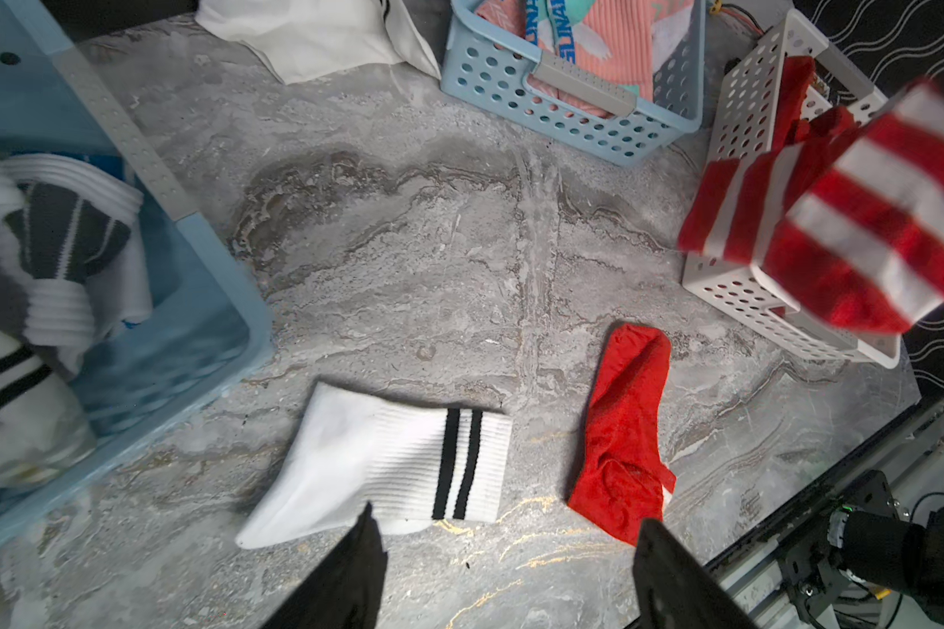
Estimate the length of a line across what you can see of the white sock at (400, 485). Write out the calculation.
Actual size ≈ 14.2 cm
Opposite edges: (283, 465), (498, 503)
Size in pixels = √((498 - 283)² + (503 - 465)²) = 218 px
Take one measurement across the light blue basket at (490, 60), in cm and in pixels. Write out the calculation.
Actual size ≈ 21.3 cm
Opposite edges: (441, 82), (702, 82)
Size in pixels = 702 - 441 = 261 px
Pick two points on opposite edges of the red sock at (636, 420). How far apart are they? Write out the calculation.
Actual size ≈ 17.1 cm
Opposite edges: (612, 535), (656, 329)
Size in pixels = √((656 - 612)² + (535 - 329)²) = 211 px
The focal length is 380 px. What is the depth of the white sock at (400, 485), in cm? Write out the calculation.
Distance = focal length · actual size / size in pixels = 380 · 14.2 / 218 = 24.8 cm
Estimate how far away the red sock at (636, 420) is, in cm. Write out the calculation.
Distance = focal length · actual size / size in pixels = 380 · 17.1 / 211 = 30.8 cm
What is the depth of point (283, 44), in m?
0.27
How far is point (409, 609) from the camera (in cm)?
25.7
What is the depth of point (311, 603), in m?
0.07
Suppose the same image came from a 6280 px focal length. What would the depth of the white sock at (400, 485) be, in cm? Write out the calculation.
Distance = focal length · actual size / size in pixels = 6280 · 14.2 / 218 = 409.1 cm
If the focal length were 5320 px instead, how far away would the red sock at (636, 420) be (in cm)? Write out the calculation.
Distance = focal length · actual size / size in pixels = 5320 · 17.1 / 211 = 431.1 cm
